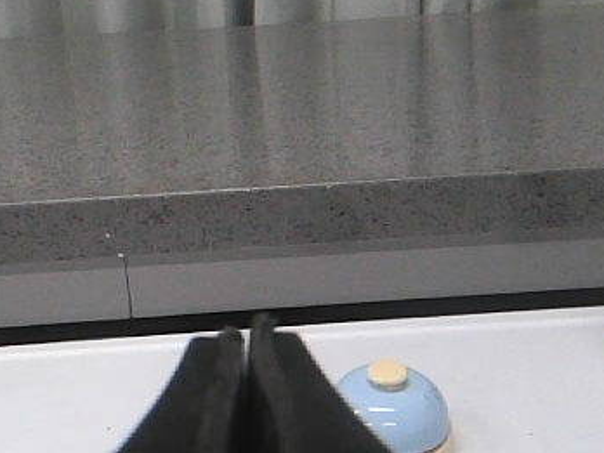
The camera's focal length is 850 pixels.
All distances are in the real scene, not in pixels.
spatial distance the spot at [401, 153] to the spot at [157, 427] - 0.483 metres
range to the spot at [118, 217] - 0.510 metres
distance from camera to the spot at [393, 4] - 1.111 metres
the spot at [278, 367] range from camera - 0.109 metres
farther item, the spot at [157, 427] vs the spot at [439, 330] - the spot at [439, 330]
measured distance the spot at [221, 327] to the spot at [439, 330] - 0.139 metres
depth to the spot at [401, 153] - 0.564 metres
